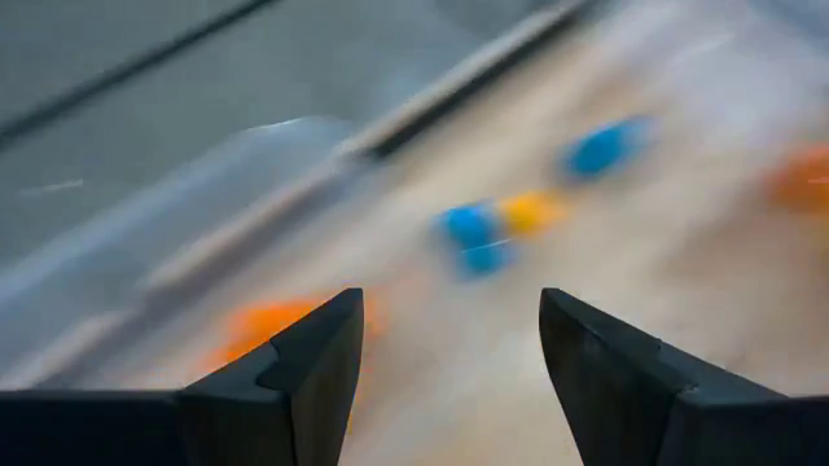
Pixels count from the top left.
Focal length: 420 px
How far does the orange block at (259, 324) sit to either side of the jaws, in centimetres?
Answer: 12.8 centimetres to the left
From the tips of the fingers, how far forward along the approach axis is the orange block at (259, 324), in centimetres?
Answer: About 17.4 centimetres
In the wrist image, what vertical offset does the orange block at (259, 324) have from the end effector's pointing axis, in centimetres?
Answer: 11.3 centimetres down
